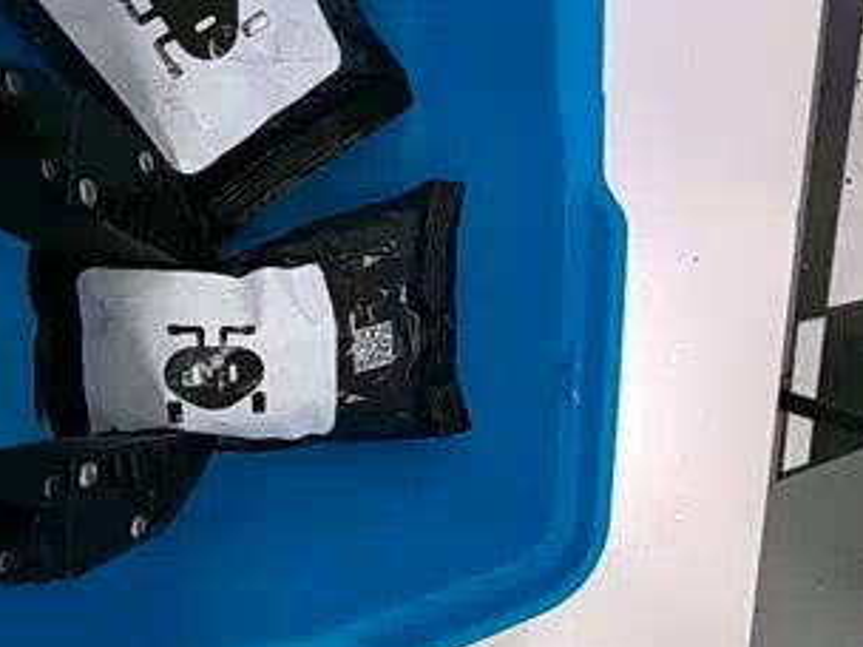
Would you mind estimating how wide the white label at (x=211, y=353) is? Answer in centimeters. A rough figure will do.
5
Estimate how far the white label at (x=211, y=353) lies from the black packet at (x=381, y=248) in the physical scene. Answer in centimeters. A rough figure will do.
6
what is distance of the black packet at (x=381, y=248) to the camera
Answer in centimeters. A rough figure will do.
19
What's the physical length of the white label at (x=211, y=353)? Answer in centimeters. A rough figure will do.
7
